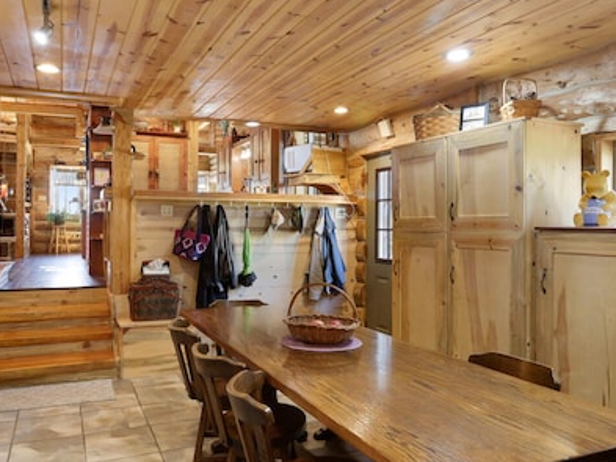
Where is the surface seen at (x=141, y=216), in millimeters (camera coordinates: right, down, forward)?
(-1651, -137, 4882)

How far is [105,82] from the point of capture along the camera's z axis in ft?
12.9

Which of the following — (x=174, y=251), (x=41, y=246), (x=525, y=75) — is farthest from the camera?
(x=41, y=246)

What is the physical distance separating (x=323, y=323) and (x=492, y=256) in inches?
55.9

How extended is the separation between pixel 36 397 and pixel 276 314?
2.14m

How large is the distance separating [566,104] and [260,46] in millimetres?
2017

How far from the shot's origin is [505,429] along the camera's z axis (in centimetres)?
142

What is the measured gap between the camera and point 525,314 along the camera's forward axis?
3.11 metres

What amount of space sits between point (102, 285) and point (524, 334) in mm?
4175

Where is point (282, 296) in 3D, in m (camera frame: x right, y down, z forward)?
(-0.29, 0.73, 5.54)

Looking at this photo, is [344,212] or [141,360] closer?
[141,360]

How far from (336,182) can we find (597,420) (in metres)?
4.44

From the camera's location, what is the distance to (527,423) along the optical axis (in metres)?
1.47

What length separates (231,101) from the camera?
15.0 feet

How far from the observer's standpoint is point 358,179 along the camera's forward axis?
576 centimetres

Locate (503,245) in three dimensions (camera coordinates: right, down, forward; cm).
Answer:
(121, 9, 324)

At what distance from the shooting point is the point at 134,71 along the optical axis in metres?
3.67

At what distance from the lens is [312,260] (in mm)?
5543

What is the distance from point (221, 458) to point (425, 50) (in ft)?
8.93

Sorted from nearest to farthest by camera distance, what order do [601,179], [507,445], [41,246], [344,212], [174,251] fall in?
[507,445] < [601,179] < [174,251] < [344,212] < [41,246]

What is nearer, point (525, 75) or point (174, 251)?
point (525, 75)

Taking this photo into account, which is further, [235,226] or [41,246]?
[41,246]

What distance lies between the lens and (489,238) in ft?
11.0
